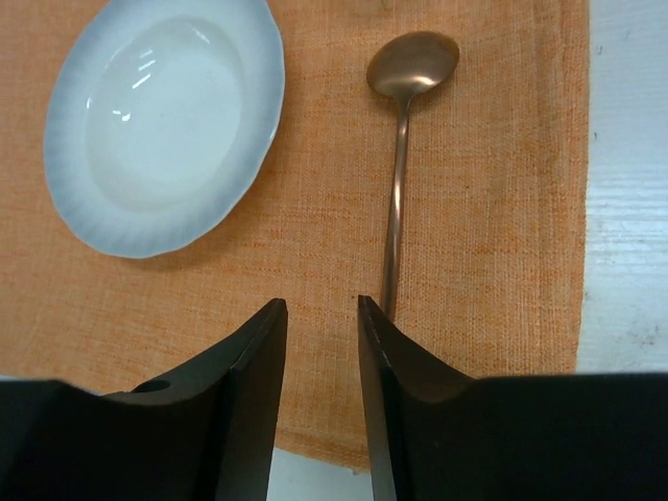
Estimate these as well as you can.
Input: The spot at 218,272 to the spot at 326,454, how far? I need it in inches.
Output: 4.7 in.
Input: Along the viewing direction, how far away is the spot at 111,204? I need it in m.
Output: 0.254 m.
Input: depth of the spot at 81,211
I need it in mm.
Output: 253 mm.
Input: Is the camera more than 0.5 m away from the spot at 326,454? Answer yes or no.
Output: No.
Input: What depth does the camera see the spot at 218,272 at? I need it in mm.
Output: 251 mm.
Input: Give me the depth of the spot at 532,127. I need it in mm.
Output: 191 mm.
